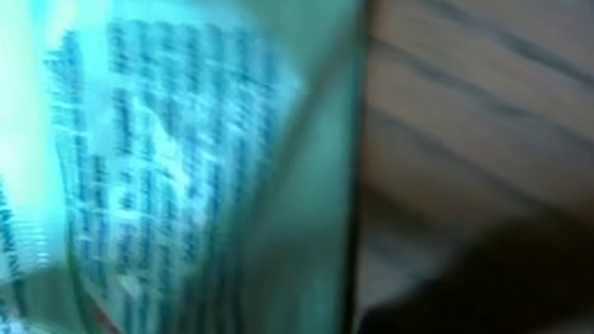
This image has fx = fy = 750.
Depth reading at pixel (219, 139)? Approximately 77 mm.
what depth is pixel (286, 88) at Approximately 78 mm.
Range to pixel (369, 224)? Approximately 95 mm.
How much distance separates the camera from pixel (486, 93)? Approximately 84 mm.
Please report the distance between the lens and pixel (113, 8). Approximately 71 mm.
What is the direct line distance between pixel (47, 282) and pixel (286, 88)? Approximately 37 mm.
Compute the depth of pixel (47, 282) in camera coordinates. Approximately 86 mm.
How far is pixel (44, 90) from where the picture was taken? Approximately 77 mm.
